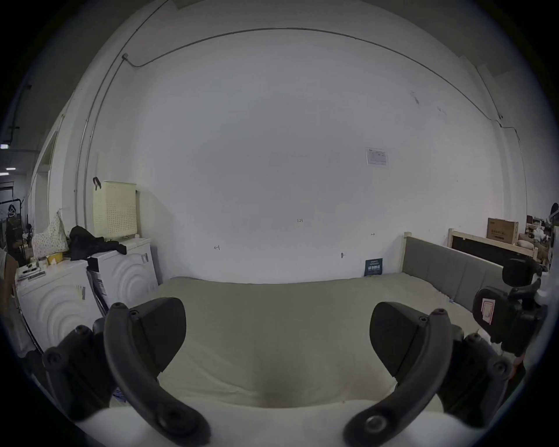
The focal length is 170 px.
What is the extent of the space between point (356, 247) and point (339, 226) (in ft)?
0.763

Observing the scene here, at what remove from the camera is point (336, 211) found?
1187 mm

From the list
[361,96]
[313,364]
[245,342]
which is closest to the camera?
[313,364]

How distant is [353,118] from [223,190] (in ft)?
3.965

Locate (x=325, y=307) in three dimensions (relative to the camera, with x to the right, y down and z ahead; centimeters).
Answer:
(25.7, 47.2, 83.3)

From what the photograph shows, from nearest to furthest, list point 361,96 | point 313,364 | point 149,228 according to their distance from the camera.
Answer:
point 313,364 → point 361,96 → point 149,228

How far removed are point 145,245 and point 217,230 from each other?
640 millimetres

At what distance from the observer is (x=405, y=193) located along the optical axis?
1159mm

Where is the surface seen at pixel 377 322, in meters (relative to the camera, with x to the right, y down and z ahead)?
(0.053, 0.054, 0.069)

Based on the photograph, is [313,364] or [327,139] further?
[327,139]

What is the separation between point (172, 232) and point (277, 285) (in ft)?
3.240

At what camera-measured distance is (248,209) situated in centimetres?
119.4

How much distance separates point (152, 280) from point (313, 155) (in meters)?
1.646

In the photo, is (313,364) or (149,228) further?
(149,228)

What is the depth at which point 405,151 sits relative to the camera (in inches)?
43.90

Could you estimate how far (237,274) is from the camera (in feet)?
4.094

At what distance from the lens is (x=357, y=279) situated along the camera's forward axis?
1.152m

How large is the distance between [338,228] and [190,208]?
3.859ft

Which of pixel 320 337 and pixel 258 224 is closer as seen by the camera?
pixel 320 337

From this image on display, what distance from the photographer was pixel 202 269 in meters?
1.252

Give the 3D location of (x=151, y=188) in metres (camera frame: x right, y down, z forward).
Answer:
(-1.169, -0.329, 1.183)

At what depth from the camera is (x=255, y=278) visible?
124.8 centimetres

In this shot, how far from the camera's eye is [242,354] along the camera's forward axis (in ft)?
1.672
